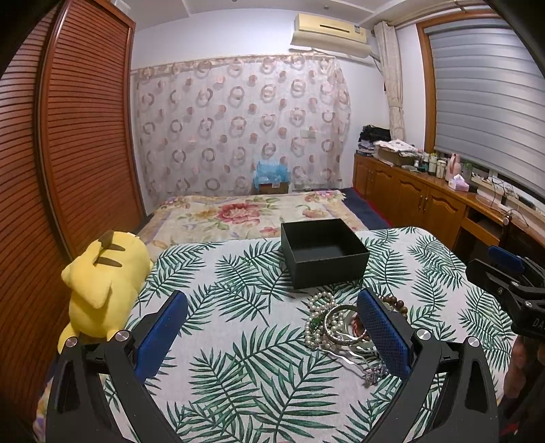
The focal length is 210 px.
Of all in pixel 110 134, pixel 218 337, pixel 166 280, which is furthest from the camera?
pixel 110 134

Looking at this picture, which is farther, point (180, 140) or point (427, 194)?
point (180, 140)

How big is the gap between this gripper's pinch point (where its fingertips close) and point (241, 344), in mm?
161

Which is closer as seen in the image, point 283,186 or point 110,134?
point 110,134

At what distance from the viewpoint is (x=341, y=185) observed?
7.445ft

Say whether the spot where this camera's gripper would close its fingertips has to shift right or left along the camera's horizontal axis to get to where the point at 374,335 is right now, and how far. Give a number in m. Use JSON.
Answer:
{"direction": "right", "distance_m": 0.050}

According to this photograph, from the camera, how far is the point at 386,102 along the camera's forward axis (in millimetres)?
1876

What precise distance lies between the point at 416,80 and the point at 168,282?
2.51 metres

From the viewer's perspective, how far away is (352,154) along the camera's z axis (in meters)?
2.20

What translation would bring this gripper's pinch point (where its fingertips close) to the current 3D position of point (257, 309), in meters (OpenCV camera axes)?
(-0.022, 0.079, 0.164)

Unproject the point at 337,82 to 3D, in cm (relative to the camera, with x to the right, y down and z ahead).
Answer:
(70.7, -162.0, 176.7)

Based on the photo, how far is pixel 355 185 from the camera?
232.2 cm

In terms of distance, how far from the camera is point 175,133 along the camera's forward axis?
1805 mm

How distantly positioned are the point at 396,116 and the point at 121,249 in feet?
8.14

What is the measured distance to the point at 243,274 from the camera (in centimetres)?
36.5

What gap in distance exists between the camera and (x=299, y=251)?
418mm

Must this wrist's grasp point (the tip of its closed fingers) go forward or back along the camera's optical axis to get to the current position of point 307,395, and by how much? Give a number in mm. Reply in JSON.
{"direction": "forward", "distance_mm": 46}

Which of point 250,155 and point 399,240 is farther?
point 250,155

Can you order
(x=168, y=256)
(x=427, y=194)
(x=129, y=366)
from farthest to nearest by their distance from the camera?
(x=427, y=194) > (x=168, y=256) > (x=129, y=366)

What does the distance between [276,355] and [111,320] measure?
0.46 meters

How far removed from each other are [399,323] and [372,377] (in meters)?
0.18

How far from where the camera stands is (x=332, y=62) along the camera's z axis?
64.89 inches

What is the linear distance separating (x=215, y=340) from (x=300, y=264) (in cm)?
16.2

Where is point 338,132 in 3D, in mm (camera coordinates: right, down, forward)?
(724, -1082, 2027)

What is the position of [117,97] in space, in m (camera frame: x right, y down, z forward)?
(-0.877, -0.760, 0.752)

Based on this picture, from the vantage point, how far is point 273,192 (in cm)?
201.1

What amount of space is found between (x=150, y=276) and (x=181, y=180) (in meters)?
1.95
